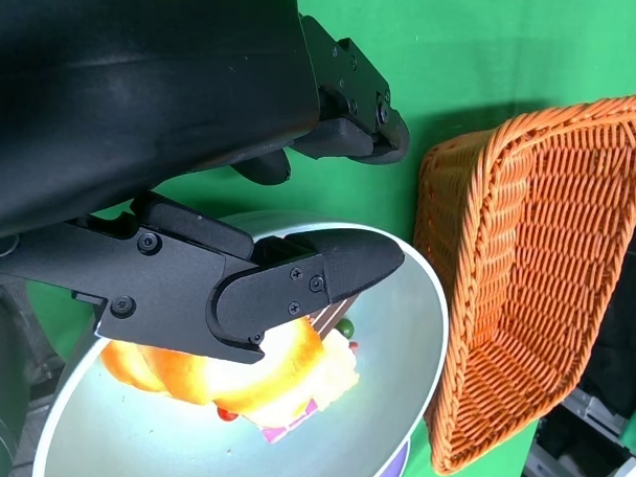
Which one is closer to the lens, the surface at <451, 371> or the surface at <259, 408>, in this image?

the surface at <259, 408>

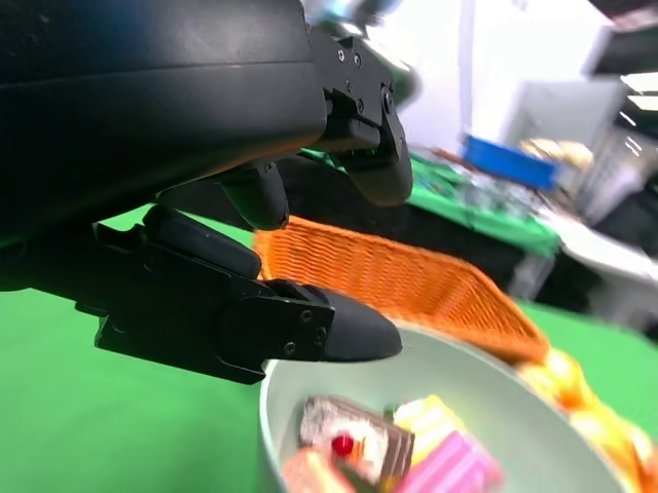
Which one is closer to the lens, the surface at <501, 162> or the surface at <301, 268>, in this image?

the surface at <301, 268>

